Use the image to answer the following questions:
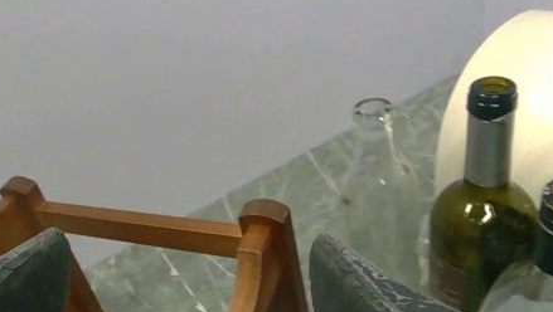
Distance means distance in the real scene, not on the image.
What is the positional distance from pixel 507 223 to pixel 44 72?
0.484 m

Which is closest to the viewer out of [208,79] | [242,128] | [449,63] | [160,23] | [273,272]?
[273,272]

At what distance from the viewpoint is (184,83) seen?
0.695 m

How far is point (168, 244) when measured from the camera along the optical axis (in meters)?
0.373

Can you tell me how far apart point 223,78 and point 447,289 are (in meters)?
0.412

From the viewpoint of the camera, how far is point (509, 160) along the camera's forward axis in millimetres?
378

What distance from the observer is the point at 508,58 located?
1.596 ft

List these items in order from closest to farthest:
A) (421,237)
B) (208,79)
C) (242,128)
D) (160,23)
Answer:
(421,237), (160,23), (208,79), (242,128)

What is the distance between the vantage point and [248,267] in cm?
31.2

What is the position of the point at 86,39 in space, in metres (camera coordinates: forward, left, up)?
(0.604, 0.217, 0.133)

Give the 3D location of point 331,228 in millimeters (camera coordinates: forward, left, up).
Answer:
(701, -68, -93)

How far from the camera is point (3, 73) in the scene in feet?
1.856

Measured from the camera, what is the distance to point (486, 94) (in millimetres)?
352

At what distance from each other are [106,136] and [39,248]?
567 millimetres

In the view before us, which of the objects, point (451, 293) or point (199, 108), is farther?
point (199, 108)

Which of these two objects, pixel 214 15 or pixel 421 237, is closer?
pixel 421 237

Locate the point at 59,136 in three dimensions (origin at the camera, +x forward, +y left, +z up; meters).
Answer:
(0.628, 0.260, 0.024)

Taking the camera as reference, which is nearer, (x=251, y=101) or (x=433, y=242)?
(x=433, y=242)

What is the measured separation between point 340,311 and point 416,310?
24 mm

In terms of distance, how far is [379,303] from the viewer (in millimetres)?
95

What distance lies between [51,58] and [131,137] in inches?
5.66

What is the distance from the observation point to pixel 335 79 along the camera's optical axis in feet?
2.732

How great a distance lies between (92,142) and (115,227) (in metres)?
0.302
